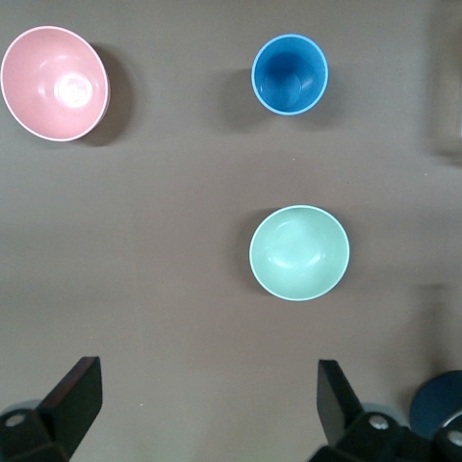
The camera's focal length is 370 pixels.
> you're the gripper. is the blue bowl located at <289, 67> less than 20 inches from your fingertips? Return JSON.
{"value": true}
